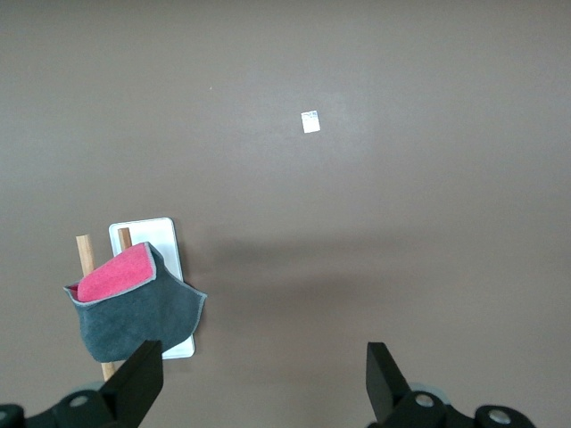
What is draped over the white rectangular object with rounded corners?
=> A pink and dark grey cloth
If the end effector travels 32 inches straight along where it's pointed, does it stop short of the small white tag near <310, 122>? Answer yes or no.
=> no
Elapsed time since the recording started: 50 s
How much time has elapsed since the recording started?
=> 50 s
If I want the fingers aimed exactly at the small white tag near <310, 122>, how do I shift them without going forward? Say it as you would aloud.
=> right by two inches and up by seven inches
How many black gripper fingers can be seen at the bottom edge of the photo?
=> Two
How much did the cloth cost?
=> The photo can't tell that.
